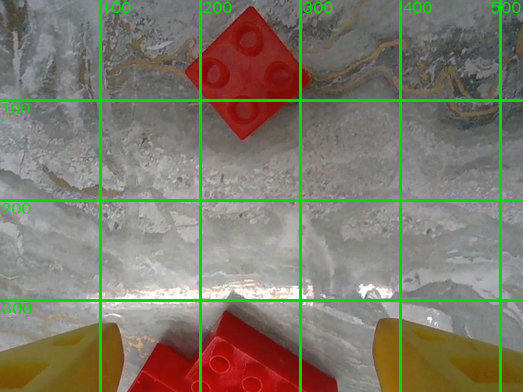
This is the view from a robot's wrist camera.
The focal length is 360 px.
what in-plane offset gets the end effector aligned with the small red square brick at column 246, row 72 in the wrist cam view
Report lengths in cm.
left: 0.0 centimeters / up: 6.1 centimeters
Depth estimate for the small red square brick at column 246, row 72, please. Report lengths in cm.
~11.9 centimeters
